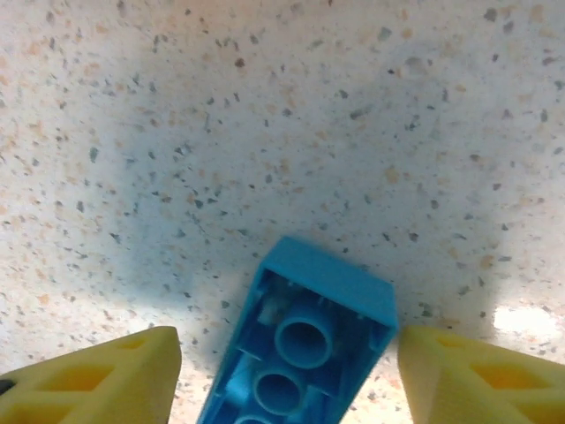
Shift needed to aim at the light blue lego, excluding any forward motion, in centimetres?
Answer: right: 0.6, up: 1.8
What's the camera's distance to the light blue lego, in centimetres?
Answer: 7.5
